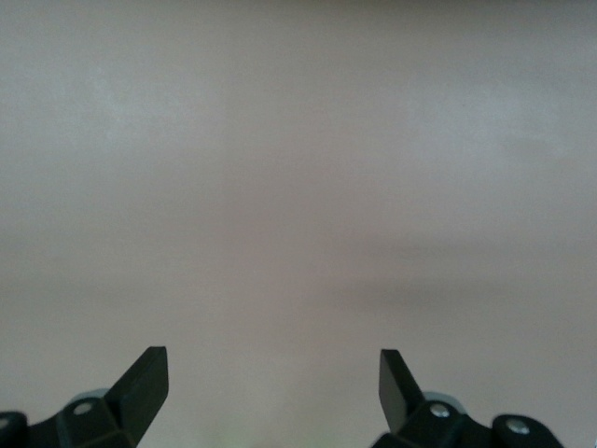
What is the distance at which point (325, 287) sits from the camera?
0.623 meters

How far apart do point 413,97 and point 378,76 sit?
2.64 inches

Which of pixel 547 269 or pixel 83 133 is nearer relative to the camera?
pixel 83 133

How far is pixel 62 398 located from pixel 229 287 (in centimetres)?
35.7

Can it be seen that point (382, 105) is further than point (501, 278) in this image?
No

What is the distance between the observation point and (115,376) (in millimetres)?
627

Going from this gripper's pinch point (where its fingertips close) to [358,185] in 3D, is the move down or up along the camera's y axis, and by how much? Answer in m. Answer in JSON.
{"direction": "up", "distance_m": 0.126}

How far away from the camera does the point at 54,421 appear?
10.5cm

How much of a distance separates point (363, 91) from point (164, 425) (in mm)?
675

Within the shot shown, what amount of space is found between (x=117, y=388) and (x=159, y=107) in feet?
1.717

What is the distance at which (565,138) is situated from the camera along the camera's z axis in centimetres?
60.3

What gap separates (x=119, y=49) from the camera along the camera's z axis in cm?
53.9

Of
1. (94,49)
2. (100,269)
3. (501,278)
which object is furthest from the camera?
(501,278)

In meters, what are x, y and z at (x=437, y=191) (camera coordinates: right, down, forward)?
(0.229, -0.057, 0.607)

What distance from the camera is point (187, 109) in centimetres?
56.0

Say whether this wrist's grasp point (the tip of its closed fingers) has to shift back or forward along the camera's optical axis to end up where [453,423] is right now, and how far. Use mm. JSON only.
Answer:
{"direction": "back", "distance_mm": 65}

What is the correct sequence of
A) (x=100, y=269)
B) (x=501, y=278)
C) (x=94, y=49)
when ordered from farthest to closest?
(x=501, y=278), (x=100, y=269), (x=94, y=49)

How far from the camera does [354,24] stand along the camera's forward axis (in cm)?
55.4

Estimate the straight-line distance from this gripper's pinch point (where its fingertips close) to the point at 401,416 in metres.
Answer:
0.064

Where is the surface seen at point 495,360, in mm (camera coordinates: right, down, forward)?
(363, 252, 667)

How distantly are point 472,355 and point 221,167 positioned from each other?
1.841 ft

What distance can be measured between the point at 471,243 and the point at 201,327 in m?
0.490

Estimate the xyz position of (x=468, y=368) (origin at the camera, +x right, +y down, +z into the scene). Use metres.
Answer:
(0.312, 0.266, 0.666)

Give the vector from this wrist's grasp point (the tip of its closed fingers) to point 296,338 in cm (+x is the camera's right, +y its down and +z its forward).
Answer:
(0.2, 13.9, 47.2)

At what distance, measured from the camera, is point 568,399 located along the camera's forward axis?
27.20 inches

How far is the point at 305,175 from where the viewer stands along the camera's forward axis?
58.9cm
